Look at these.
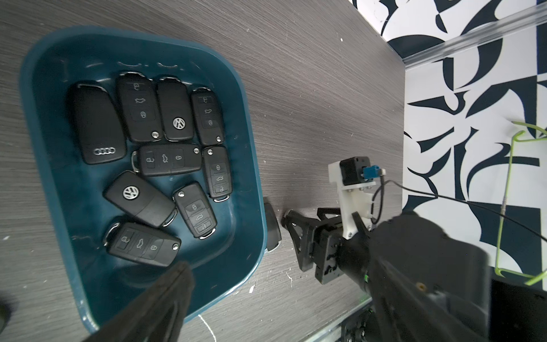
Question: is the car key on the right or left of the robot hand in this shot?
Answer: Left.

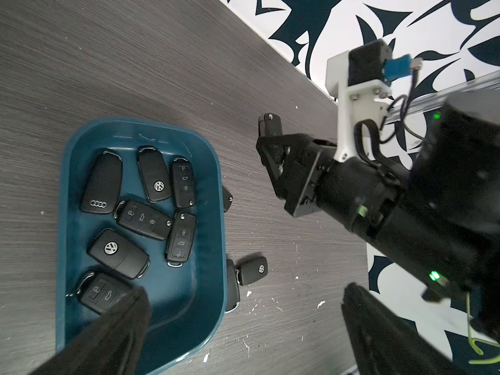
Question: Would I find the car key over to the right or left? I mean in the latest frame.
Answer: Left.

